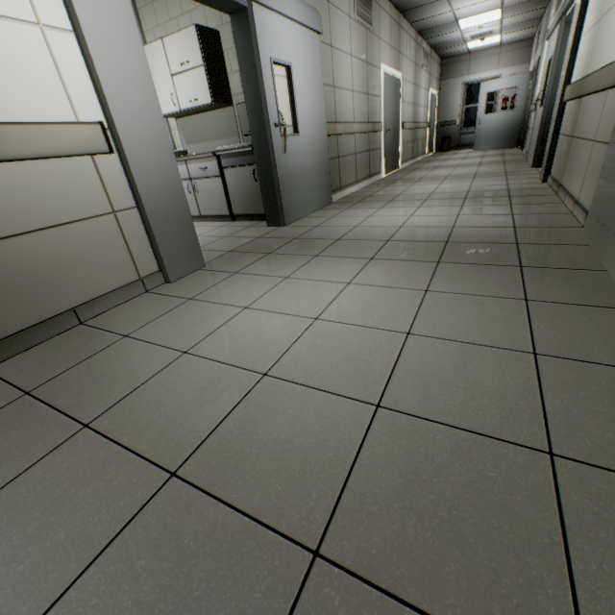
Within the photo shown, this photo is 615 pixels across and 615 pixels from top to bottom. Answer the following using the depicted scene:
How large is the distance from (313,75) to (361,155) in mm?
2276

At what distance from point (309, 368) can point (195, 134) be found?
4.94 metres

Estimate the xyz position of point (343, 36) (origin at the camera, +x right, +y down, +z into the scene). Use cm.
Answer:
(56, -421, 477)

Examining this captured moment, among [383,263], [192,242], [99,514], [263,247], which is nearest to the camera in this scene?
[99,514]

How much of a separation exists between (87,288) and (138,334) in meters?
0.61

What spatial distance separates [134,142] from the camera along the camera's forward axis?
6.93 ft

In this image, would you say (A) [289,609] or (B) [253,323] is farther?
(B) [253,323]

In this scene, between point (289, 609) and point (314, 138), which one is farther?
point (314, 138)

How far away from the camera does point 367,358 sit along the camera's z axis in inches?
53.2

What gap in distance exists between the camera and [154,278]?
2.45m

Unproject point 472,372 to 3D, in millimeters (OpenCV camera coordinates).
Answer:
(644, 253, 1201)

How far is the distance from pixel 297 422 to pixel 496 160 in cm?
911

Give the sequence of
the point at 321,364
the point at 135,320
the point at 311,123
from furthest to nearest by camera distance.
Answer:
the point at 311,123 > the point at 135,320 > the point at 321,364

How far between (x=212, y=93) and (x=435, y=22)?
7501 millimetres

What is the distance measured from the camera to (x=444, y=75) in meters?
12.4

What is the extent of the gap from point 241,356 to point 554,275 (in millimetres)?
1888

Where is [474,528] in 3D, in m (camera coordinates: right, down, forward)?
(0.40, 0.53, 0.73)

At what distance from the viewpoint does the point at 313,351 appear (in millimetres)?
1450

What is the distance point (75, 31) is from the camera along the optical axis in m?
1.81

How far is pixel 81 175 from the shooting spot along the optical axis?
194 cm

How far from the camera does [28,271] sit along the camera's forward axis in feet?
5.80

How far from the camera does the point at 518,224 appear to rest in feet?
9.27

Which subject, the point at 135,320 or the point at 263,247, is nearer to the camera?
the point at 135,320
